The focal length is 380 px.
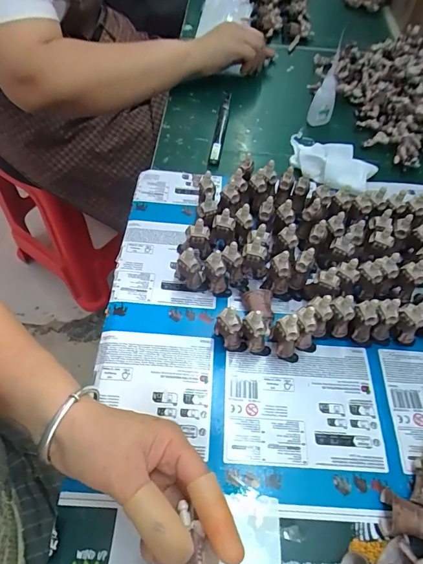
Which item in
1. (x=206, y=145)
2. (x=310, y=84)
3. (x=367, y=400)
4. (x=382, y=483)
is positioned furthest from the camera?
(x=310, y=84)

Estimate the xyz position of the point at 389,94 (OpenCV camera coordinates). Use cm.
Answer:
(24.9, -26.3, 52.8)

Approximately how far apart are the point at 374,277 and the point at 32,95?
0.50 meters

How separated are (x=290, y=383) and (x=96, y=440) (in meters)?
0.18

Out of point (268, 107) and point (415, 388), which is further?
point (268, 107)

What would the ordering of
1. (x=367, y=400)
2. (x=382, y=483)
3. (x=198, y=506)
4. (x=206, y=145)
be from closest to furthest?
(x=198, y=506) < (x=382, y=483) < (x=367, y=400) < (x=206, y=145)

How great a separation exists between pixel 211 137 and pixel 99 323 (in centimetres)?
78.4

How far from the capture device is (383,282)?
37.4 cm

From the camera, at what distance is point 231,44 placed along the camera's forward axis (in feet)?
1.83

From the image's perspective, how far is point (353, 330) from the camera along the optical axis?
35.5cm

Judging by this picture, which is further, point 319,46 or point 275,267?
point 319,46

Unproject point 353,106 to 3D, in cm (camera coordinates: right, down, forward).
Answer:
(21.7, -26.8, 57.4)

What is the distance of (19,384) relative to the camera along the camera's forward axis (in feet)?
0.90

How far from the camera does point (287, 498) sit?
29.3 centimetres

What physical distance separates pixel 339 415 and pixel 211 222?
224mm

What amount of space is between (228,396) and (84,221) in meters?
0.78

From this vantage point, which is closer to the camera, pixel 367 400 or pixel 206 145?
pixel 367 400

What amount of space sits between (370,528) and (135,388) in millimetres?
215

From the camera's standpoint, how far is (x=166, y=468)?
0.26 meters

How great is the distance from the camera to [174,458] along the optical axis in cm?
25.2

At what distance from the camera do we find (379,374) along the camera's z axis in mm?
353

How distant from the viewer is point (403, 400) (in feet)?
1.11

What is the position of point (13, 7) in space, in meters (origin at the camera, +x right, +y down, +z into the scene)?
(-0.244, -0.339, 0.464)
